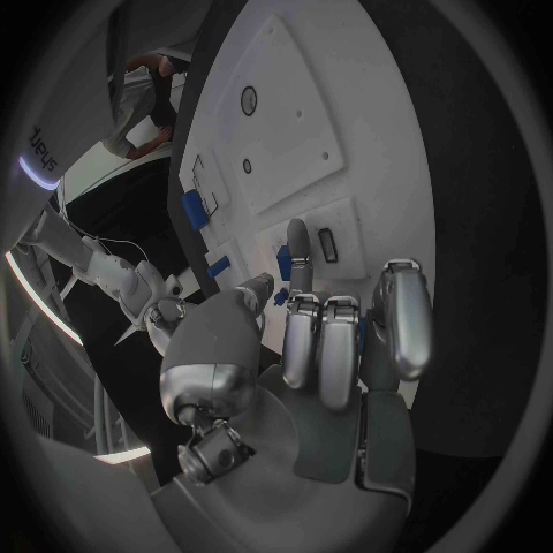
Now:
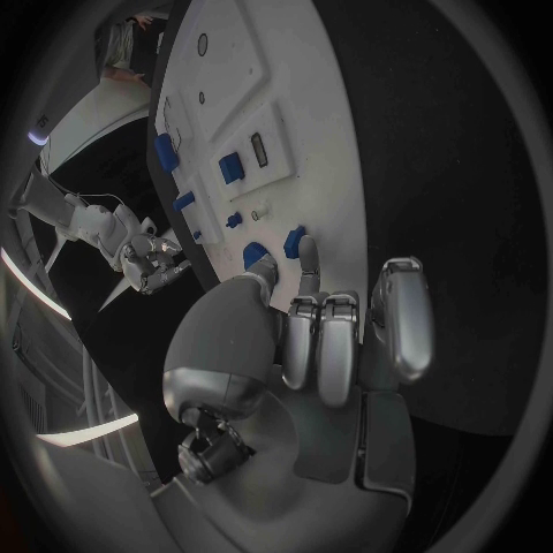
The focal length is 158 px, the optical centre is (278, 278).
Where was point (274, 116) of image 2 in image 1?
[353, 217]
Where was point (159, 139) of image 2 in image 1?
[187, 196]
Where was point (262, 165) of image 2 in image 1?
[329, 260]
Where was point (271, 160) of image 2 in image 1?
[342, 260]
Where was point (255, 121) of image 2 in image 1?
[326, 215]
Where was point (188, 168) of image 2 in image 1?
[221, 230]
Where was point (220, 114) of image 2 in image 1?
[275, 192]
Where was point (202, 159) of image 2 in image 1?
[240, 227]
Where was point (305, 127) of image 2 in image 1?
[386, 233]
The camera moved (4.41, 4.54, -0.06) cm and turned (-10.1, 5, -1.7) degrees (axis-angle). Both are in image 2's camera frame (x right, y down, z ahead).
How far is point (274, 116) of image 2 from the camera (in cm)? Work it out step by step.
Match in image 1: (353, 217)
Lens distortion: too large to triangulate
Depth ≈ 8.9 cm
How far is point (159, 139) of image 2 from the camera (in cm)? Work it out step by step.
Match in image 1: (187, 196)
Lens distortion: too large to triangulate
Depth ≈ 19.5 cm
